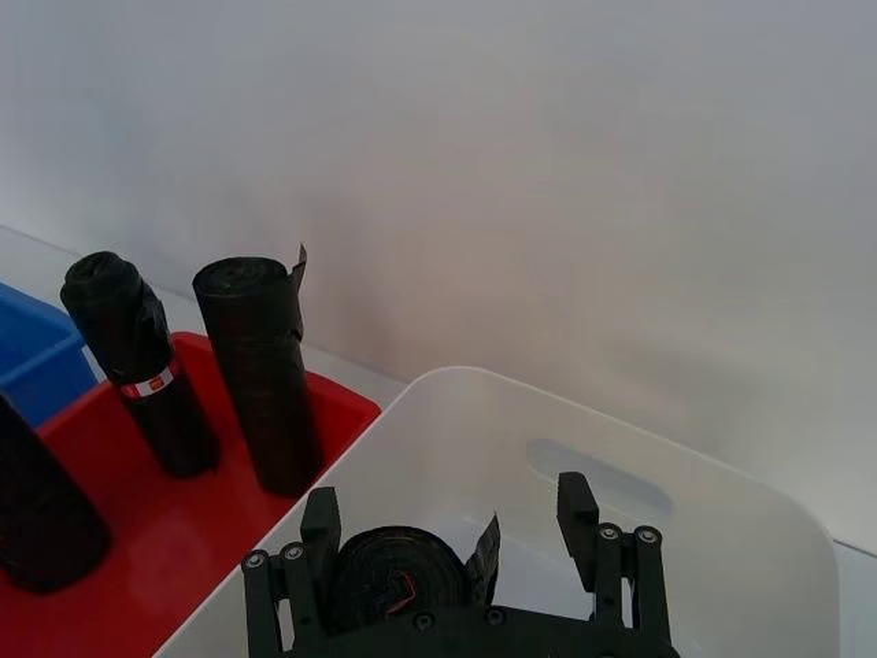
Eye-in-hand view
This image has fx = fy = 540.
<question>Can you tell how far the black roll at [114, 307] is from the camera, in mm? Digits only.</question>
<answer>278</answer>
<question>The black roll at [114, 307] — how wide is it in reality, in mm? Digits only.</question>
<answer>39</answer>
